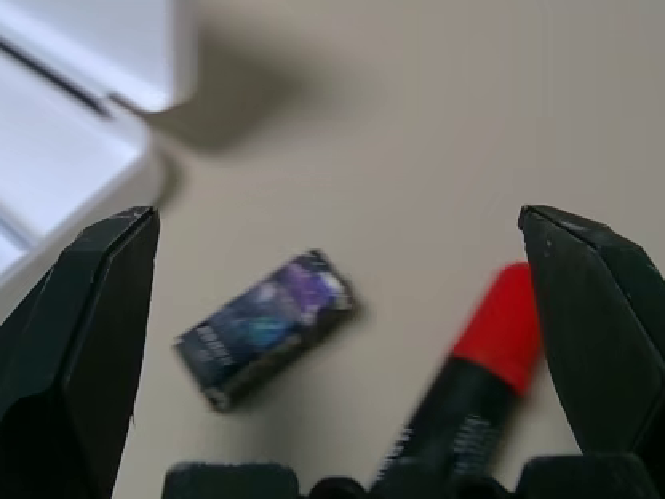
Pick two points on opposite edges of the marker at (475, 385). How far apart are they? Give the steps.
Actual size ≈ 1.5 cm
Opposite edges: (443, 366), (511, 407)
Size in pixels = sqrt((511 - 443)^2 + (407 - 366)^2) = 79 px
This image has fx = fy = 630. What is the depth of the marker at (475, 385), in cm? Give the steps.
Distance = focal length * actual size / size in pixels = 630 * 1.5 / 79 = 12.0 cm
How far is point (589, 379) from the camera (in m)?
0.093
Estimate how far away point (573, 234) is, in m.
0.101
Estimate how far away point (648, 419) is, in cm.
7.7
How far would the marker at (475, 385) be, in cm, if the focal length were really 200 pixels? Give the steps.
Distance = focal length * actual size / size in pixels = 200 * 1.5 / 79 = 3.8 cm
